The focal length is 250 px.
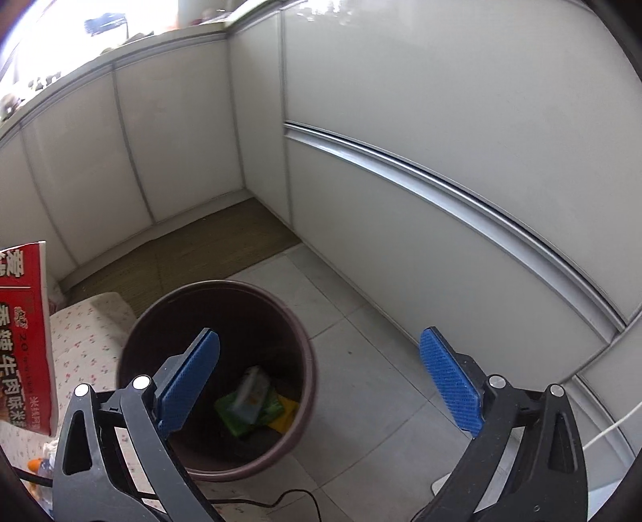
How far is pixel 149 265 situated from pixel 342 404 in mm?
780

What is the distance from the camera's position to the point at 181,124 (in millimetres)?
639

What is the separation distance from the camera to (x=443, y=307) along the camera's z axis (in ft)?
1.181

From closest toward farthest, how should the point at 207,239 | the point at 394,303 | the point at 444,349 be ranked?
the point at 444,349 → the point at 394,303 → the point at 207,239

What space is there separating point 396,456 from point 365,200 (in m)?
0.496

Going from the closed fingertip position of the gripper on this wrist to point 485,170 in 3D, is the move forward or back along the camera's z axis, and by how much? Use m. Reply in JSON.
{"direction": "forward", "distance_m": 0.089}

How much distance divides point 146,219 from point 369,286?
822 mm

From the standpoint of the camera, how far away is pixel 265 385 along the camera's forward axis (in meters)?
0.425

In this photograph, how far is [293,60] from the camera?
37.7 cm

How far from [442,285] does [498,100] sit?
0.888 ft

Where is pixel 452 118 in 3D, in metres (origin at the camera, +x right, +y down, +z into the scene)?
(0.150, -0.165, 0.219)

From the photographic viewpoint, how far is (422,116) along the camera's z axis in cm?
25.1

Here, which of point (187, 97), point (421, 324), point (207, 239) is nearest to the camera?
point (421, 324)

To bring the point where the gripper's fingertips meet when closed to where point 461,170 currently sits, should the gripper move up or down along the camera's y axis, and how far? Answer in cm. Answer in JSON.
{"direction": "up", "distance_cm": 14.4}

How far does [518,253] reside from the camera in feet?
0.716

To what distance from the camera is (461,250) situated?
29.1cm

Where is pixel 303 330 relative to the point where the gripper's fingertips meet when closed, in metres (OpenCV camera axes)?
(-0.021, 0.038, 0.137)

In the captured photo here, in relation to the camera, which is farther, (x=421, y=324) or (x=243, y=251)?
(x=243, y=251)

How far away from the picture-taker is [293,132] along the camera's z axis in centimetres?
50.2

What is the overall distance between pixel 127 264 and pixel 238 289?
76.2cm

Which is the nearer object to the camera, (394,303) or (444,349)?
(444,349)

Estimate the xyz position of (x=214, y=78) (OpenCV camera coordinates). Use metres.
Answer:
(-0.359, -0.618, 0.605)

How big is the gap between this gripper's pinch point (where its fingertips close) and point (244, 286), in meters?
0.206

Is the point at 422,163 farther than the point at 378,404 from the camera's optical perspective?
No

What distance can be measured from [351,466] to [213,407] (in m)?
0.294

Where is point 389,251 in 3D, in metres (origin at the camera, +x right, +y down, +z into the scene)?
(0.118, -0.019, 0.421)

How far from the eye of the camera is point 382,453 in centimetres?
36.5
